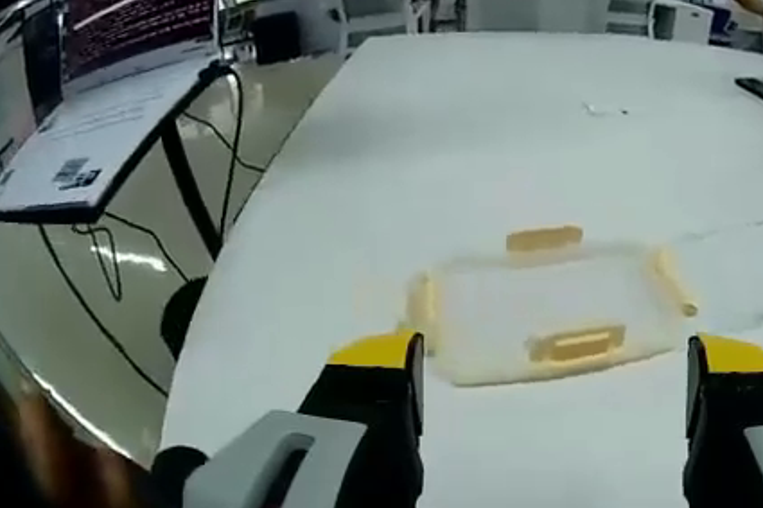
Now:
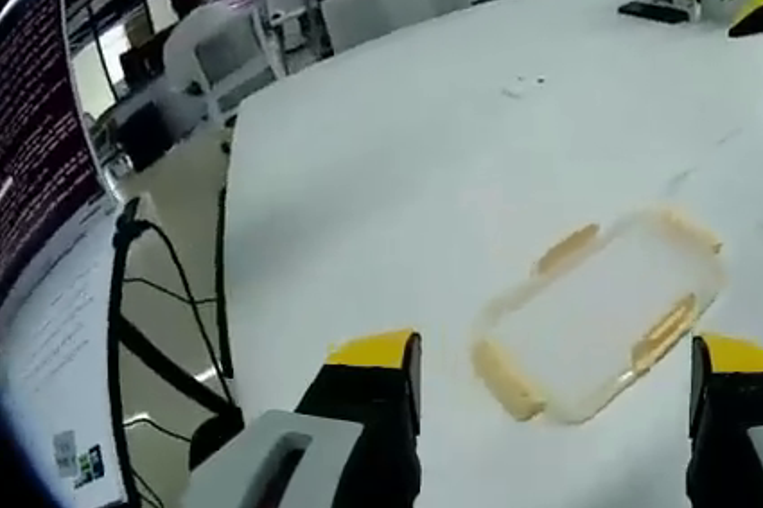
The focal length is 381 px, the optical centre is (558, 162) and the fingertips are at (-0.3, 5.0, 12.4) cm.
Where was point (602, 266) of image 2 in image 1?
[570, 273]
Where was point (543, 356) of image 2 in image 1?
[465, 317]
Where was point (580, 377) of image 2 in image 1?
[482, 350]
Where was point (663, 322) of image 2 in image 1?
[577, 334]
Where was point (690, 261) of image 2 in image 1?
[654, 308]
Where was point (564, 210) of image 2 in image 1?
[569, 216]
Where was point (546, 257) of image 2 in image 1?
[517, 236]
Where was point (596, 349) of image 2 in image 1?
[505, 332]
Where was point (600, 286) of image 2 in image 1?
[555, 288]
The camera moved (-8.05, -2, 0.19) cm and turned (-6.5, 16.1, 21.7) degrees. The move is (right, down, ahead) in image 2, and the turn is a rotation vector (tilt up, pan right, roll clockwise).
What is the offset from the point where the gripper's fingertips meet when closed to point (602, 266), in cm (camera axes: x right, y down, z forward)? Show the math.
Same point in image 1: (570, 273)
Lens distortion: small
With the camera's turn undone = (570, 273) rotated by (6.5, -16.1, -21.7) degrees = (497, 238)
Disparity in x = 497 - 602 = -105 px
Pixels from centre = 497 - 558 = -61 px
Depth = (focal length * move right - pixels from centre * move ahead) / disparity = (381 * (-8.05) - (-61) * 0.19) / (-105) = (-3067.05 - (-11.59)) / (-105) = -3055.46 / (-105) = 29.1 cm
Right of the camera ≈ 3.4 cm
Down from the camera ≈ 8.2 cm
From the fingertips = (right, down, depth) - fingertips = (3.4, 8.2, 29.1) - (-0.3, 5.0, 12.4) = (3.7, 3.2, 16.7) cm
Between the fingers? no
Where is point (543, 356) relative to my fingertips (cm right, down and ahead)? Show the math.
Same point in image 1: (465, 317)
Lens distortion: large, but it has little effect on this depth
With the camera's turn undone = (465, 317) rotated by (6.5, -16.1, -21.7) degrees = (412, 325)
Disparity in x = 412 - 543 = -131 px
Pixels from centre = 412 - 558 = -146 px
Depth = (focal length * move right - pixels from centre * move ahead) / disparity = (381 * (-8.05) - (-146) * 0.19) / (-131) = (-3067.05 - (-27.74)) / (-131) = -3039.31 / (-131) = 23.2 cm
Right of the camera ≈ -1.0 cm
Down from the camera ≈ 13.0 cm
From the fingertips = (right, down, depth) - fingertips = (-1.0, 13.0, 23.2) - (-0.3, 5.0, 12.4) = (-0.7, 8.0, 10.8) cm
Between the fingers? no
